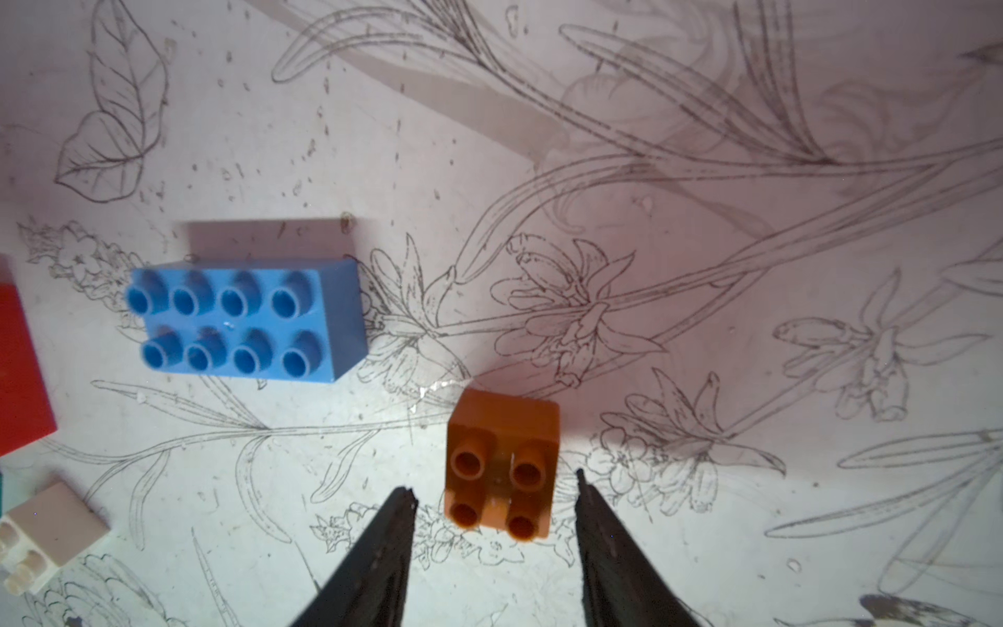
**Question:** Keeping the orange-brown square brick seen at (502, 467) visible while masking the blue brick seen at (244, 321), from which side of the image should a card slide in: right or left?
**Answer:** left

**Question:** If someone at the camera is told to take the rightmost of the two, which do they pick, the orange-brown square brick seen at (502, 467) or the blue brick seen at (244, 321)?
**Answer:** the orange-brown square brick

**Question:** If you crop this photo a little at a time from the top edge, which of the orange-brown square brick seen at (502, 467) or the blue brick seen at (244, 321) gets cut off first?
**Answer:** the blue brick

